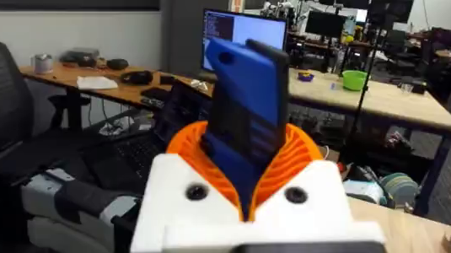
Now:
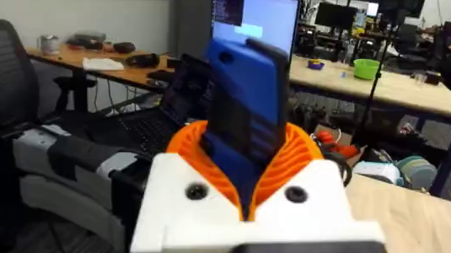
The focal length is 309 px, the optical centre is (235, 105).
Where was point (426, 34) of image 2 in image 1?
[414, 40]
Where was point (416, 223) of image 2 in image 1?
[396, 243]
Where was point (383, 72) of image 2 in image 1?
[370, 83]
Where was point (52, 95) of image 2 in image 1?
[47, 113]
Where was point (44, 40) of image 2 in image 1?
[38, 60]
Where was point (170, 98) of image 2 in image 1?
[164, 122]
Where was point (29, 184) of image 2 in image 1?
[35, 225]
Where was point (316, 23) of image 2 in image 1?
[306, 31]
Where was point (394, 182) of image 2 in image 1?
[377, 201]
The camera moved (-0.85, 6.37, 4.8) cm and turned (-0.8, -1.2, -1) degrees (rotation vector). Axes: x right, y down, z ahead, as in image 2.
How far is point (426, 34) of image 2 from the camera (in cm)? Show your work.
Same point in image 1: (414, 40)
Lens distortion: small
Without the rotation = (414, 40) rotated by (0.8, 1.2, 1) degrees = (424, 38)
Shift in y = 38 - 34 = 4 px, too small to triangulate
Depth by eye ≈ 574.3 cm
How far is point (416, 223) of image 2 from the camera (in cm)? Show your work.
Same point in image 1: (396, 243)
Lens distortion: small
Without the rotation = (396, 243) rotated by (0.8, 1.2, 1) degrees = (401, 242)
Shift in y = 242 - 223 = 19 px
Pixels from centre = 242 - 105 = 137 px
Depth = (focal length × move down - pixels from centre × move ahead) / shift = (309 × 6.37 - 137 × 4.8) / 19 = (1968.33 - 657.6) / 19 = 1310.73 / 19 = 69.0 cm
